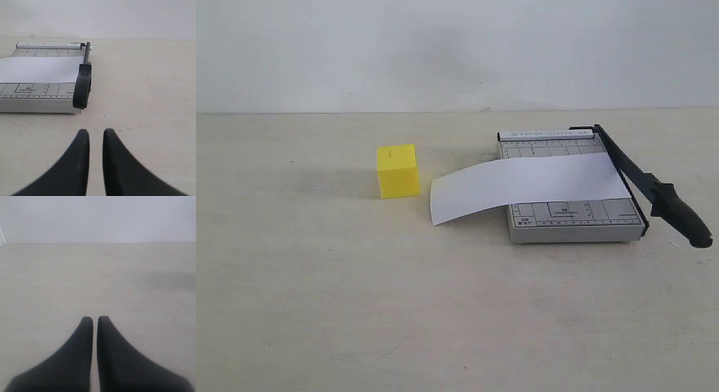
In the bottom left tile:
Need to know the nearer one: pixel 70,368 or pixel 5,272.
pixel 70,368
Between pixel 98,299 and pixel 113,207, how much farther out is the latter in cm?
approx. 17.3 cm
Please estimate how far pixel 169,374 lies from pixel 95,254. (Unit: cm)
approx. 56.8 cm
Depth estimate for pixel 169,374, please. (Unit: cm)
approx. 6.1 cm
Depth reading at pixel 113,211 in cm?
approx. 60.9 cm
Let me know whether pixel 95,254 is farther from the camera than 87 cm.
no
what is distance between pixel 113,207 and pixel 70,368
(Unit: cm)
approx. 61.3 cm
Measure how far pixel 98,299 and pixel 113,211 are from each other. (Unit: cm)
approx. 32.3 cm
